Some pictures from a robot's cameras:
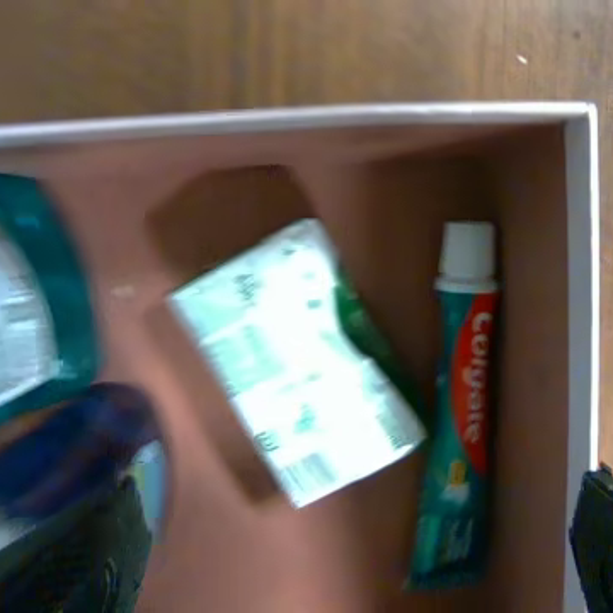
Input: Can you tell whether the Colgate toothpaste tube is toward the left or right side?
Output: right
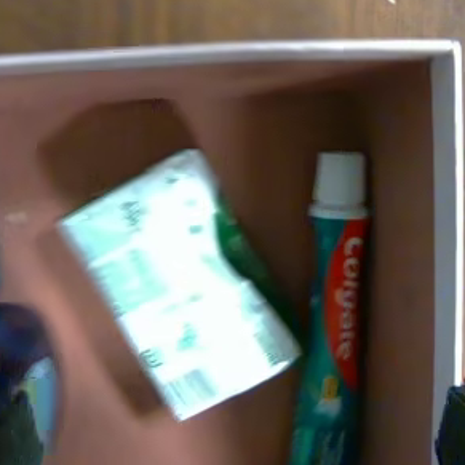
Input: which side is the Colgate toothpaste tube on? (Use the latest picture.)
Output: right
